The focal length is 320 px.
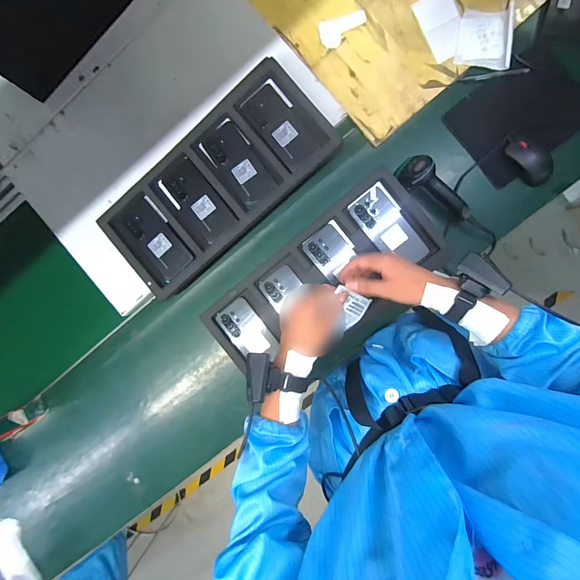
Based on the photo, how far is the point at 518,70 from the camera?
0.67m

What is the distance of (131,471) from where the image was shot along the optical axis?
79.6 centimetres

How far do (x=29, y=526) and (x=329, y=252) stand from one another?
3.532 ft

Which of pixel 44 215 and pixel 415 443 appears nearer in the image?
pixel 415 443

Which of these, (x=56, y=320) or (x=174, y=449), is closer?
(x=174, y=449)

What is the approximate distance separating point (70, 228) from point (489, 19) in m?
1.03

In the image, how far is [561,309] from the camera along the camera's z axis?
57.22 inches

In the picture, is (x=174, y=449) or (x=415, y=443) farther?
(x=174, y=449)

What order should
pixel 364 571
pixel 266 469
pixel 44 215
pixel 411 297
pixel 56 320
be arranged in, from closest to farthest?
pixel 364 571
pixel 266 469
pixel 411 297
pixel 44 215
pixel 56 320

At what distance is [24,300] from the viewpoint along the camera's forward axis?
3.707 ft

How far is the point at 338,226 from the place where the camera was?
2.118ft

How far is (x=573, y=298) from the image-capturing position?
1.44 m

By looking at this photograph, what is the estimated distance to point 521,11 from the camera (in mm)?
668

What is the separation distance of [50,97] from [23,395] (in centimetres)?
104.4

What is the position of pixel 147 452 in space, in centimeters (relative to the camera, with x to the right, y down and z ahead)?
(-35.6, 40.6, 79.3)

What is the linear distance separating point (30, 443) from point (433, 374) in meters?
1.02

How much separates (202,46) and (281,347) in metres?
0.71

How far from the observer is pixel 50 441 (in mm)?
834

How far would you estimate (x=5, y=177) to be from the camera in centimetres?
77.7

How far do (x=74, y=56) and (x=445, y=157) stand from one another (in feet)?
2.85

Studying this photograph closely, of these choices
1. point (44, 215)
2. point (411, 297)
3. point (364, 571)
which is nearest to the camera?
point (364, 571)

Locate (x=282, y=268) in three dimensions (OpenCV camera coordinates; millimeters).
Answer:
(-16, -46, 662)

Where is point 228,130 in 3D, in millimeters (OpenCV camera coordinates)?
(-124, -322, 642)
